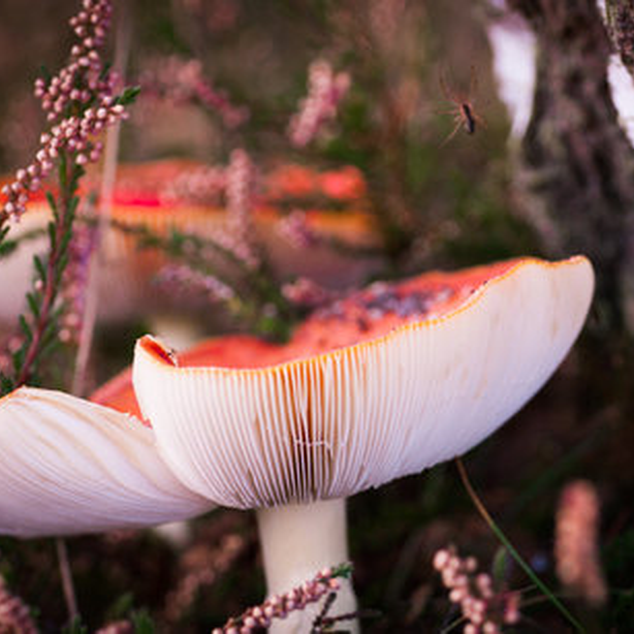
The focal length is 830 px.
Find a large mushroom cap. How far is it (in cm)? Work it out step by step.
Pixel: (362, 385)
Edges: (164, 451), (585, 310)
Span in pixels = sqrt((585 - 164)^2 + (451 - 310)^2) = 444 px
Actual span ≈ 10.2 cm
Depth = focal length * actual span / span in pixels = 830 * 10.2 / 444 = 19.1 cm
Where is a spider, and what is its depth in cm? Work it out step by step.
Pixel: (463, 106)
Edges: (467, 133), (471, 65)
Span in pixels = sqrt((471 - 467)^2 + (133 - 65)^2) = 68 px
Actual span ≈ 1.9 cm
Depth = focal length * actual span / span in pixels = 830 * 1.9 / 68 = 23.2 cm
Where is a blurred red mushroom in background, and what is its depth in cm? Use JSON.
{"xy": [160, 217], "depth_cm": 30.8}
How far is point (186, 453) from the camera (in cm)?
18.6
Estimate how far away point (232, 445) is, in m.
0.185
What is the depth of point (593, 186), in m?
0.296
